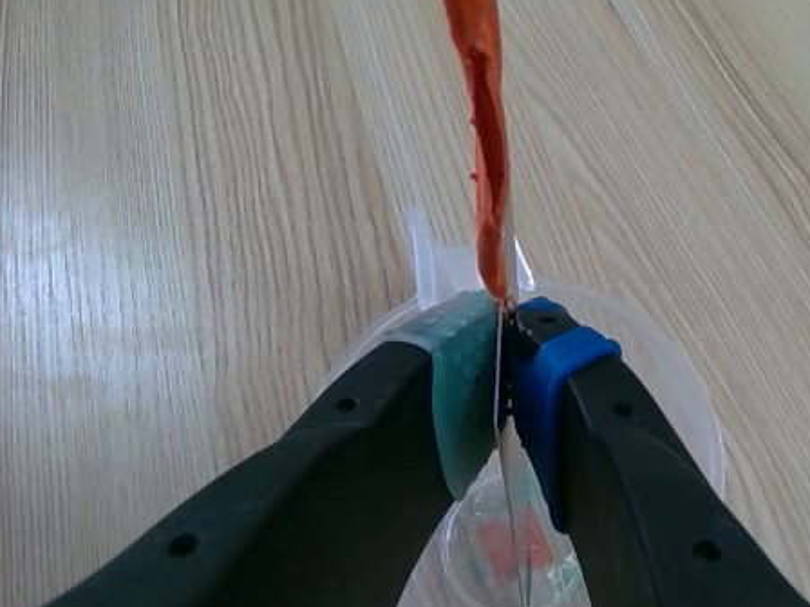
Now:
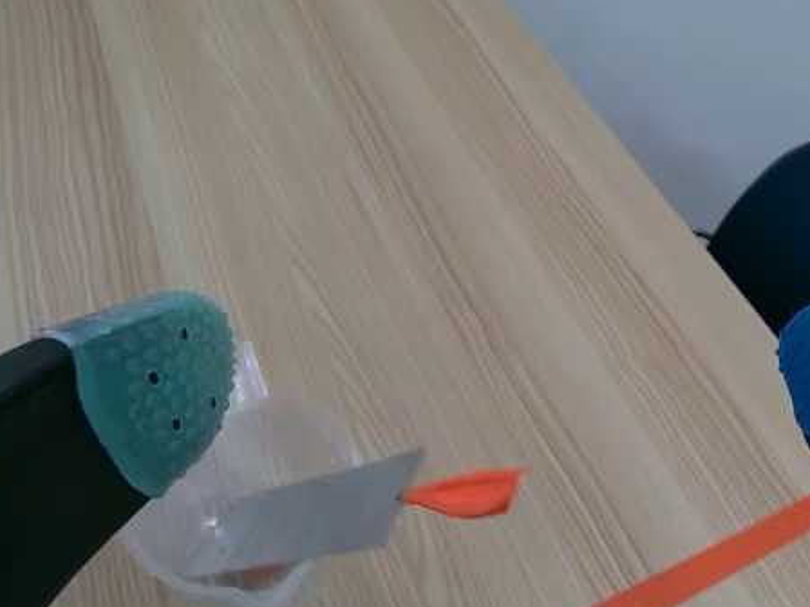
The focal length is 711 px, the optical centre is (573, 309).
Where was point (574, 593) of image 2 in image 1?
out of view
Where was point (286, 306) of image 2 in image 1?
[524, 153]
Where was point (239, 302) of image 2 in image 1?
[460, 148]
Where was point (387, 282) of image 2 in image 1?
[663, 120]
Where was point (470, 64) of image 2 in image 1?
out of view
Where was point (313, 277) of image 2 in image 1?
[558, 113]
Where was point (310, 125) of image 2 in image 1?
out of view
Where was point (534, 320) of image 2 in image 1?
out of view
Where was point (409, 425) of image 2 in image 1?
[716, 332]
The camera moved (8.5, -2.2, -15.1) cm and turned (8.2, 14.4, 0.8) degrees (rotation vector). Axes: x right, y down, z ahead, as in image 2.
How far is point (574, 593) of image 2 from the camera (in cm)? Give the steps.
Match in image 1: out of view, so can't triangulate
Depth ~ 38.6 cm
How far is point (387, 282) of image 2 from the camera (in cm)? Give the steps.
Match in image 1: (663, 120)
Lens distortion: small
Without the rotation = (663, 120) rotated by (-8.2, -14.4, -0.8) degrees = (481, 226)
Shift in x = 481 - 387 = 94 px
Pixels from centre = 481 - 573 = -92 px
Depth = (focal length * move right - pixels from centre * move ahead) / shift = (711 * 8.5 - (-92) * (-15.1)) / 94 = (6043.5 - 1389.2) / 94 = 4654.3 / 94 = 49.5 cm
